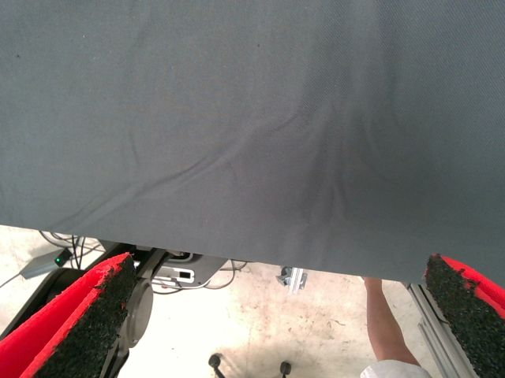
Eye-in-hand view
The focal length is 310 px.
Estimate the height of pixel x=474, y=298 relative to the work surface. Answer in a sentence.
It's 15.7 cm up.
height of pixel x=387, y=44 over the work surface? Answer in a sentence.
It's 0.0 cm up.
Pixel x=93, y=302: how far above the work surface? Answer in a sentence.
Its height is 16.4 cm.
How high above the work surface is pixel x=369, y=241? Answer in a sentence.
Its height is 0.0 cm.
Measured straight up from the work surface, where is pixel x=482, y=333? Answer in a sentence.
It's 16.3 cm up.
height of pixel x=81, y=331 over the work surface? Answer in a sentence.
It's 17.1 cm up.
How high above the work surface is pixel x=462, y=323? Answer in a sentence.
It's 15.7 cm up.
